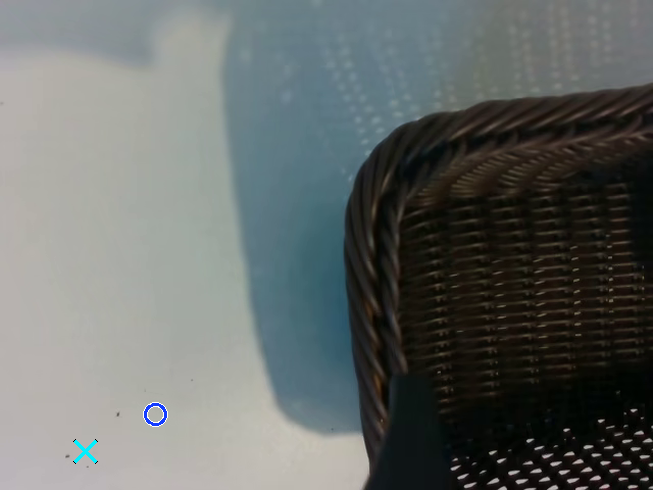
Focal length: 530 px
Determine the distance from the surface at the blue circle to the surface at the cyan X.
roughly 0.030 m
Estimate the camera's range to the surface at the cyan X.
Close to 0.215 m.
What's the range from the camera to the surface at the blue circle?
It's about 0.220 m away.
